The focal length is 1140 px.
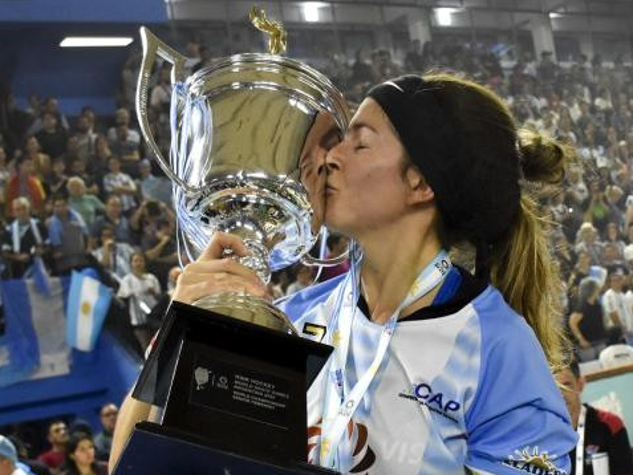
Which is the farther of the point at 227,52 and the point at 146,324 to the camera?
the point at 227,52

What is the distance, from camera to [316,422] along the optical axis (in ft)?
4.83

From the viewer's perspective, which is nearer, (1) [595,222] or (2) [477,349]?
(2) [477,349]

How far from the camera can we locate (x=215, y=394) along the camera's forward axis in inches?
48.7

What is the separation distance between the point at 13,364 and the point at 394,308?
1008 centimetres

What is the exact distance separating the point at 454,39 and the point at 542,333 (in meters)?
20.8

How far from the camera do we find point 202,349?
1254 mm

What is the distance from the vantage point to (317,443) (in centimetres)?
144

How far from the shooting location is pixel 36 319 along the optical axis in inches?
441

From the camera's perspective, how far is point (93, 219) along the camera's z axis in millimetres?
12312

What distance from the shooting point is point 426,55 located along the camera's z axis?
20939mm

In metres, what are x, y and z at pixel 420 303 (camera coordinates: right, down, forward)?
(0.13, 0.08, 1.46)

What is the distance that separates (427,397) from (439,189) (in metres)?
0.30

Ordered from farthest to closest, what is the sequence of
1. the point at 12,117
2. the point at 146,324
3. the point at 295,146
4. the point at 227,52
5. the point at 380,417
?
the point at 227,52, the point at 12,117, the point at 146,324, the point at 295,146, the point at 380,417

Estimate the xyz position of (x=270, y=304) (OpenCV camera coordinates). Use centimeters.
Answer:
(-5, 8, 135)

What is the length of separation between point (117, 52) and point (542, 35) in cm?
957

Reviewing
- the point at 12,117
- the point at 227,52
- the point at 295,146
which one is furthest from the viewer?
the point at 227,52

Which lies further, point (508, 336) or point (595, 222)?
point (595, 222)

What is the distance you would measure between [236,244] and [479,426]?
404mm

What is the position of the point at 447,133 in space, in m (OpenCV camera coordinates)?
(0.17, -0.14, 1.51)

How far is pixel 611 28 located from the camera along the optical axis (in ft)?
82.4

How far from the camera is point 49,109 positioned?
574 inches

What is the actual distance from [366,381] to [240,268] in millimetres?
214
